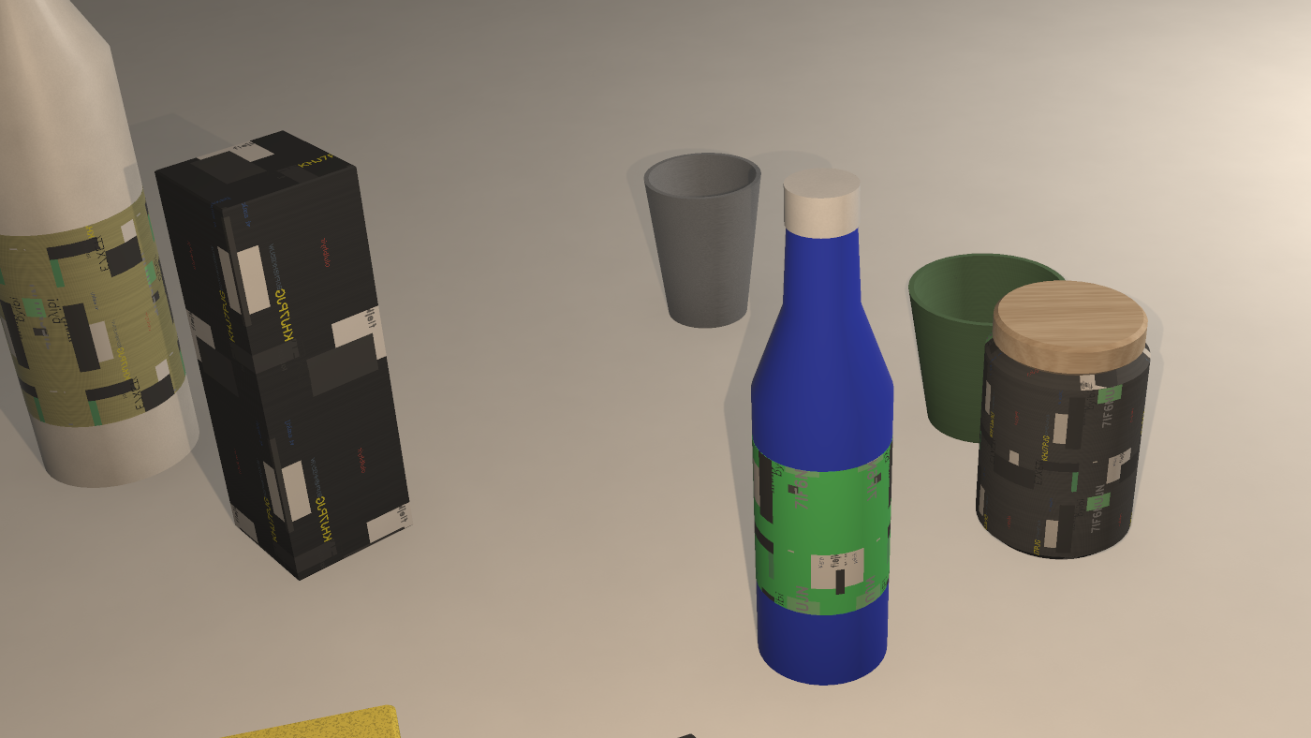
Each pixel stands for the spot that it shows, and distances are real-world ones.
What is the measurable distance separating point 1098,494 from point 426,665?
0.328m

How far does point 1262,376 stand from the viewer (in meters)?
0.915

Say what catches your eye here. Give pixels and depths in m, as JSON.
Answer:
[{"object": "bottle", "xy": [822, 450], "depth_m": 0.643}, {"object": "jar", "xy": [1062, 418], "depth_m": 0.728}]

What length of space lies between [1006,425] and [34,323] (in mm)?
503

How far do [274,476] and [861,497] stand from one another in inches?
11.45

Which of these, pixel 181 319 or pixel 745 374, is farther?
pixel 181 319

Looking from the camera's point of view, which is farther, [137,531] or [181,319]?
[181,319]

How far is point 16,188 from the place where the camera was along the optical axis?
0.788m

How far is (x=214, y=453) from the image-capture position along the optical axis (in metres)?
0.902

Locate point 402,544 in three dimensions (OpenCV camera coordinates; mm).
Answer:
(-131, 91, 816)

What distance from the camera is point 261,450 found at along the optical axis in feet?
2.505

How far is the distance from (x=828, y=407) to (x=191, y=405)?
0.435m

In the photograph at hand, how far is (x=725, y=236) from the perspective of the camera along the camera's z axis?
96.3cm

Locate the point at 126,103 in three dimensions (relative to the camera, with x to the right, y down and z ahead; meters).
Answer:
(-0.482, -0.242, 1.432)

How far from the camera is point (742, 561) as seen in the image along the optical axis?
0.788 metres

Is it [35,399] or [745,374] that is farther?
[745,374]

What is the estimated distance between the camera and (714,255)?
3.179ft

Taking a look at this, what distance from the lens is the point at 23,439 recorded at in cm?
92.7
